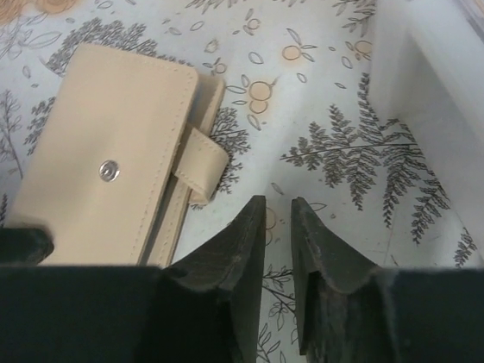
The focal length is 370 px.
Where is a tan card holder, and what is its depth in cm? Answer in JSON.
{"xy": [127, 158], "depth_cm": 15.6}
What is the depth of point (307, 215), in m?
0.118
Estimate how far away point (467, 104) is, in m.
0.081
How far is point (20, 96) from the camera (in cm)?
20.0
